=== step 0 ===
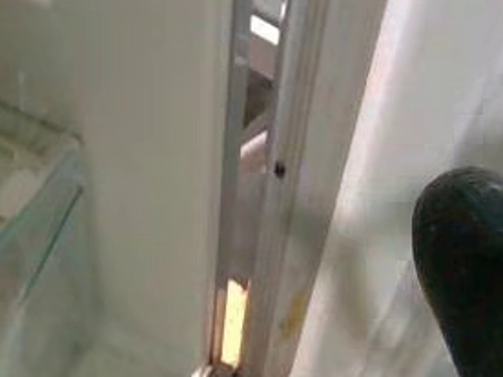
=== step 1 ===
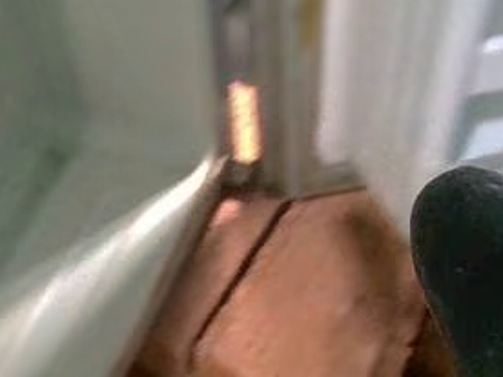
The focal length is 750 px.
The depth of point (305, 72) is 37.6 centimetres.
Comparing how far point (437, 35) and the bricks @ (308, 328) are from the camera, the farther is the bricks @ (308, 328).
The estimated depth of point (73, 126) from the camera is 44.5 centimetres.
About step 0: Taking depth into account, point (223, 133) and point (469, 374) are 26.4 centimetres apart.
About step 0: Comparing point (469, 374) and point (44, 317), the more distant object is point (44, 317).
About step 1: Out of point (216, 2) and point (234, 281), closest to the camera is point (216, 2).
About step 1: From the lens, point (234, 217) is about 48.1 centimetres away.
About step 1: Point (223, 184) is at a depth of 48.2 centimetres.
